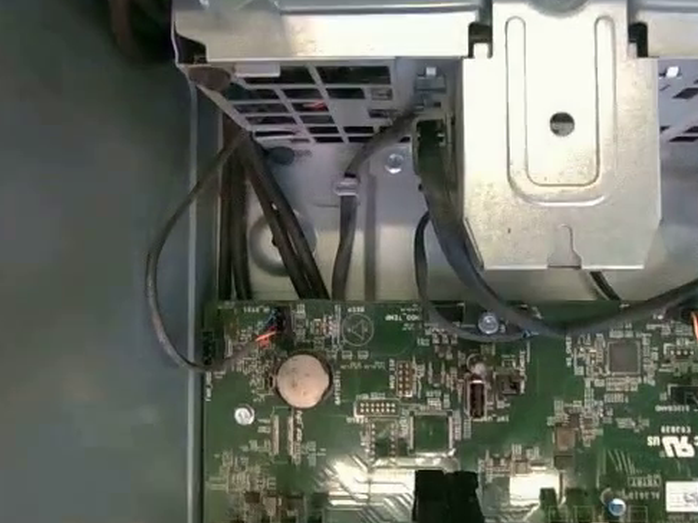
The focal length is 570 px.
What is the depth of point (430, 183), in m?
0.15
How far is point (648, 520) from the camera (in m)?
0.21
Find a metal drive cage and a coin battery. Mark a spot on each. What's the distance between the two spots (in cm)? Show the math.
Metal drive cage: at (556, 105), depth ~ 13.9 cm
Coin battery: at (302, 381), depth ~ 21.4 cm
Gap in the image plane ~ 11.1 cm
Depth gap = 21.4 - 13.9 = 7.5 cm
Total distance = sqrt(gap in the image plane**2 + depth gap**2) = sqrt(11.1**2 + 7.5**2) = 13.4 cm
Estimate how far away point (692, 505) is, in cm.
21.5
